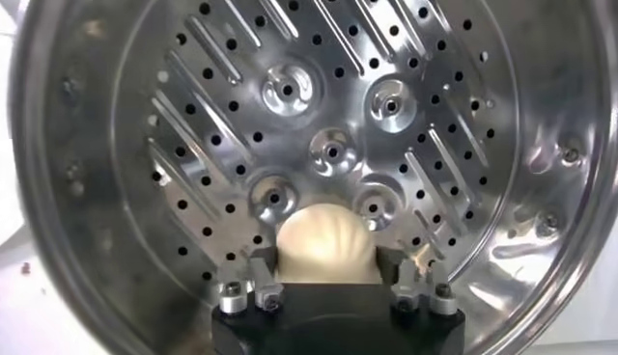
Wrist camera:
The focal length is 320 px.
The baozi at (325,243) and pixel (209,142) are 10.1cm apart.
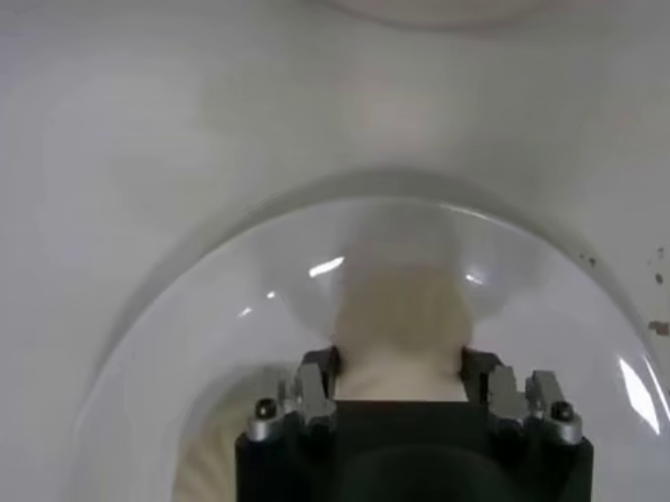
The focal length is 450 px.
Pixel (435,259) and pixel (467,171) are 5.9cm apart.
